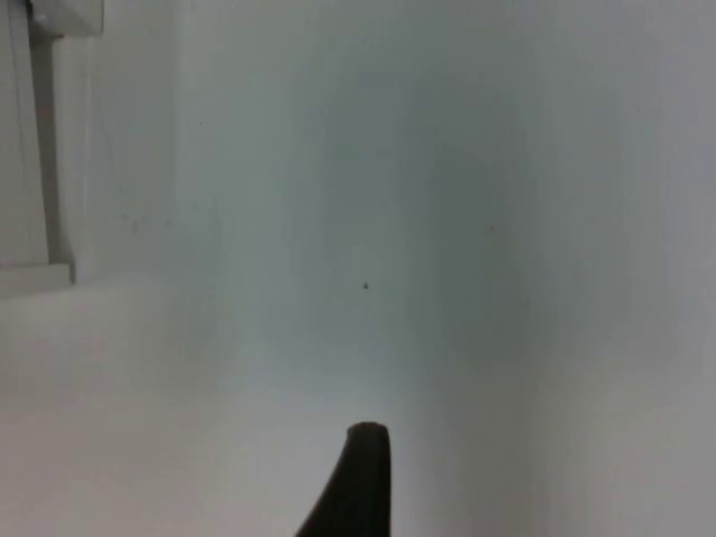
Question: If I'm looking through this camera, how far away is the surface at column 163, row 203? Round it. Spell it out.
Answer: thirty-two centimetres

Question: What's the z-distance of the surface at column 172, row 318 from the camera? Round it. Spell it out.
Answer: thirty-two centimetres

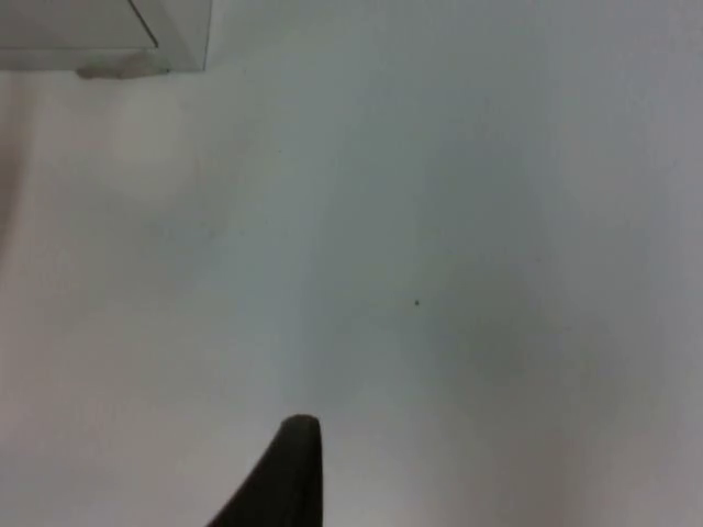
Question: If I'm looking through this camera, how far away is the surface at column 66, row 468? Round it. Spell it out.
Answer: thirty-three centimetres

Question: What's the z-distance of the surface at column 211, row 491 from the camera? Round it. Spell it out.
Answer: thirty-two centimetres

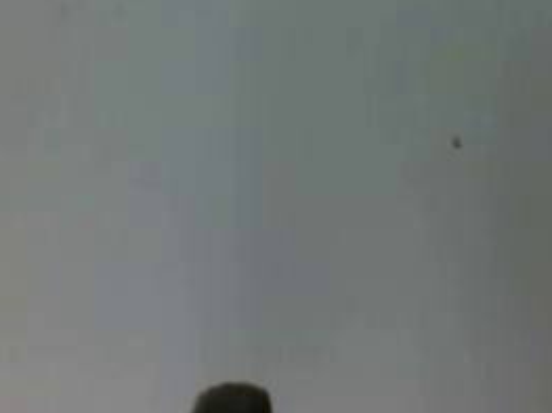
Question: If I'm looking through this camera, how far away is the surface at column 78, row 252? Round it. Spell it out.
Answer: thirty-four centimetres

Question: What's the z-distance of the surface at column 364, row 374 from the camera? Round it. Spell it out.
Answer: thirty-two centimetres

